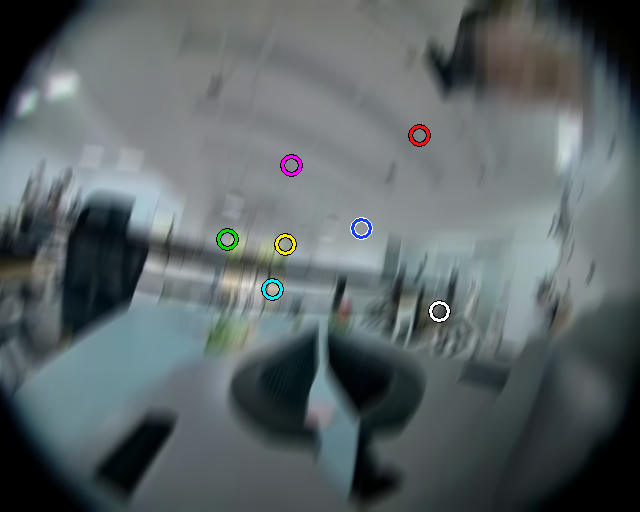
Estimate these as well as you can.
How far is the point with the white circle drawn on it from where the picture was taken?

1.50m

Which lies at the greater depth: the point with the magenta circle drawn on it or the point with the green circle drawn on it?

The point with the green circle drawn on it

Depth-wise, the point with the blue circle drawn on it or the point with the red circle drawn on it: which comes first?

The point with the red circle drawn on it

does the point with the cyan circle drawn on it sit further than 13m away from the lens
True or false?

False

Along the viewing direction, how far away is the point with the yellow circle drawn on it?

7.03m

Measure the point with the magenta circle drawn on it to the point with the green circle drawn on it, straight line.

4.33m

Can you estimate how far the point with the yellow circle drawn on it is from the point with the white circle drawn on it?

6.46m

